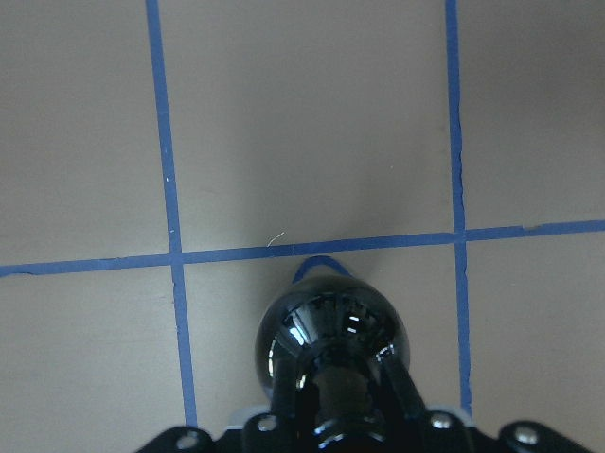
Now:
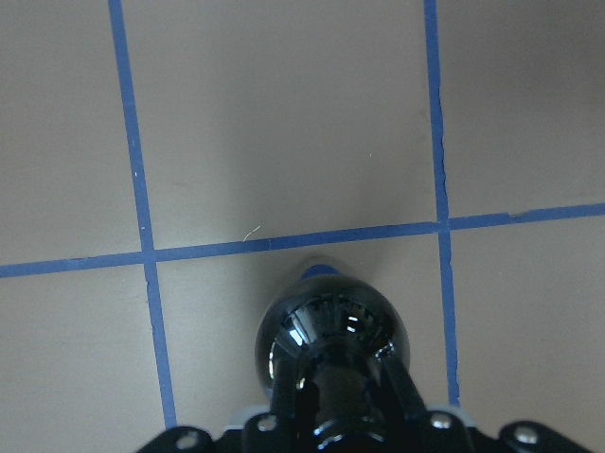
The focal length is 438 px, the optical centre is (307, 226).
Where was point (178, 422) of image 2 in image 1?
[196, 421]
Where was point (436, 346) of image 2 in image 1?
[450, 353]
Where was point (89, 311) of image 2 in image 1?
[117, 310]
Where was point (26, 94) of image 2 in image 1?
[64, 100]
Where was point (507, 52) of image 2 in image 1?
[525, 73]
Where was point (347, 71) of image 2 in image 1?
[372, 87]
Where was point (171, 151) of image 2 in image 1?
[202, 159]
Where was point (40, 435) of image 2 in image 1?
[64, 429]
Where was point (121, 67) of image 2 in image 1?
[157, 77]
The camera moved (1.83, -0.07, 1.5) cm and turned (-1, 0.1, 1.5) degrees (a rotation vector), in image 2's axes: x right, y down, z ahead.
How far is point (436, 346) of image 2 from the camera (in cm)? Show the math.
Match in image 1: (450, 353)
Lens distortion: small
Corrected for the turn = (450, 353) rotated by (1, -0.1, -1.5) degrees = (452, 341)
Shift in x = 452 - 436 = 16 px
Pixels from centre = 452 - 307 = 145 px
Depth = (focal length × move right - pixels from centre × move ahead) / shift = (438 × 1.83 - 145 × 1.5) / 16 = (801.54 - 217.5) / 16 = 584.04 / 16 = 36.5 cm
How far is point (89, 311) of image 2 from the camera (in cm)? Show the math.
Match in image 1: (117, 310)
Lens distortion: small
Corrected for the turn = (117, 310) rotated by (1, -0.1, -1.5) degrees = (119, 307)
Shift in x = 119 - 89 = 30 px
Pixels from centre = 119 - 307 = -188 px
Depth = (focal length × move right - pixels from centre × move ahead) / shift = (438 × 1.83 - (-188) × 1.5) / 30 = (801.54 - (-282)) / 30 = 1083.54 / 30 = 36.1 cm
